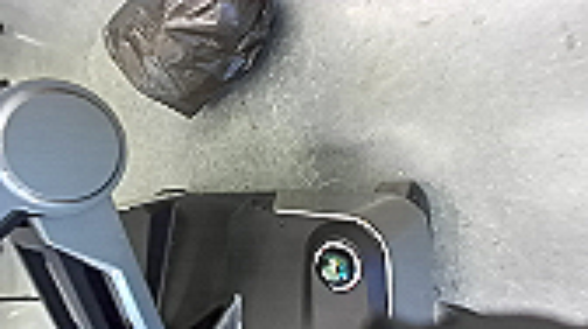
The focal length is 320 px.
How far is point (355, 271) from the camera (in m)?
0.33
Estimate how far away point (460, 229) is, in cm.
52.9
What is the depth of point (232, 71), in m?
0.69
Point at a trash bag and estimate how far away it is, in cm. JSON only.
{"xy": [187, 43], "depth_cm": 60.9}
